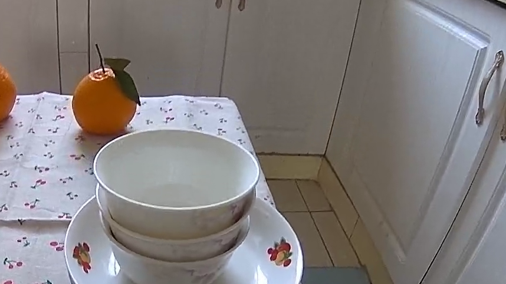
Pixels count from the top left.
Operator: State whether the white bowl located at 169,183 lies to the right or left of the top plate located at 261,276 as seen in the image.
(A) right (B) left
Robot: (B)
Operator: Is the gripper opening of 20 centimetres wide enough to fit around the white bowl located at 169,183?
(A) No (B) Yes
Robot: (B)
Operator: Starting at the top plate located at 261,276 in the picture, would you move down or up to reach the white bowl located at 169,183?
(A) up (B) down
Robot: (A)
